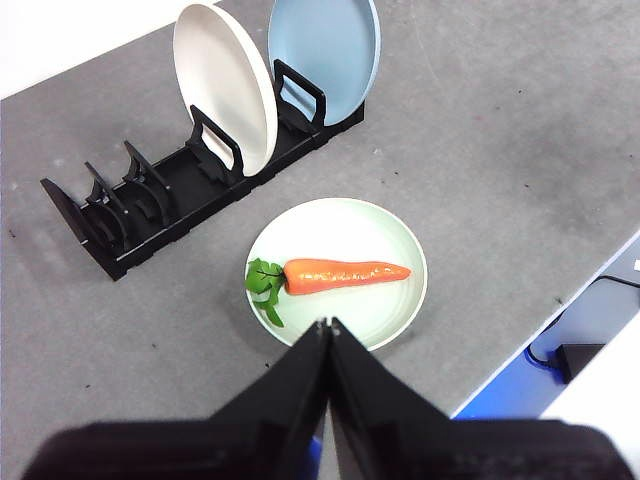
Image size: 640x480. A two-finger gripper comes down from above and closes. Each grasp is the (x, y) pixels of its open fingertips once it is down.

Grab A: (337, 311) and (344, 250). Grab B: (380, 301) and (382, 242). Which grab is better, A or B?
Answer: A

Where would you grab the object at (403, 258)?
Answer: [[330, 249], [337, 308]]

